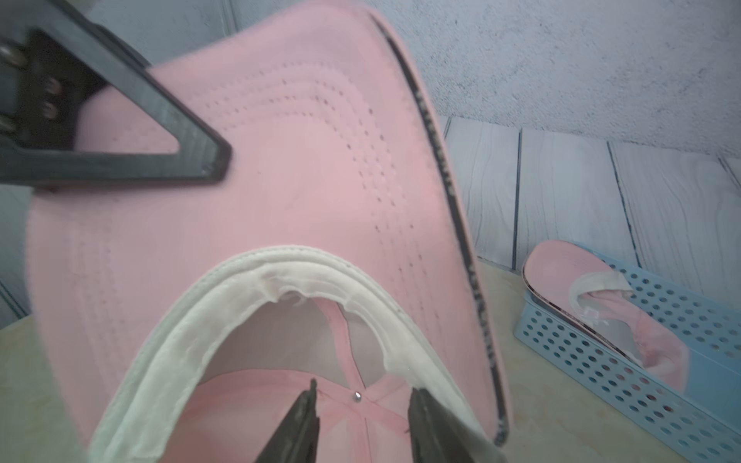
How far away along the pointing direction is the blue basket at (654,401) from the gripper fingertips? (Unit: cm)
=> 12.6 centimeters
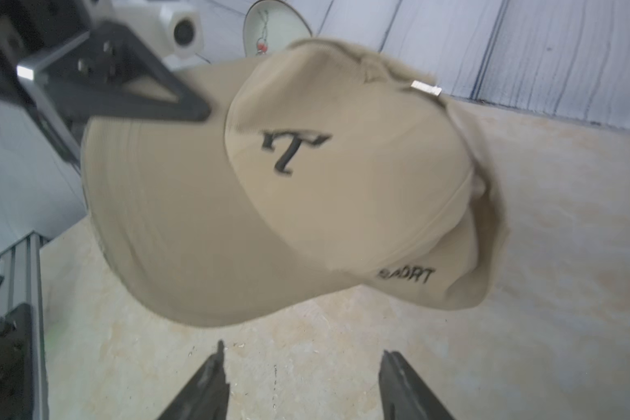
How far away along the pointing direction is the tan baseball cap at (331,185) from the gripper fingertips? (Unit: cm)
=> 7.9 centimeters
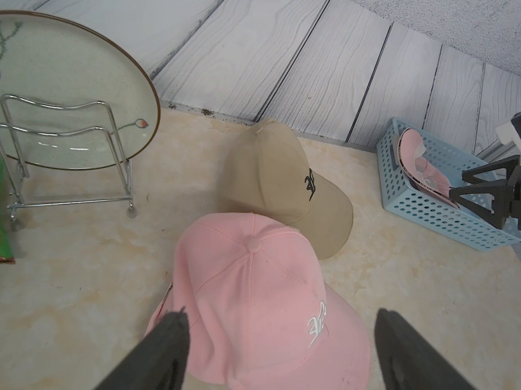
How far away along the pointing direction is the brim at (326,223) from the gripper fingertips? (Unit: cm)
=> 28.2 centimeters
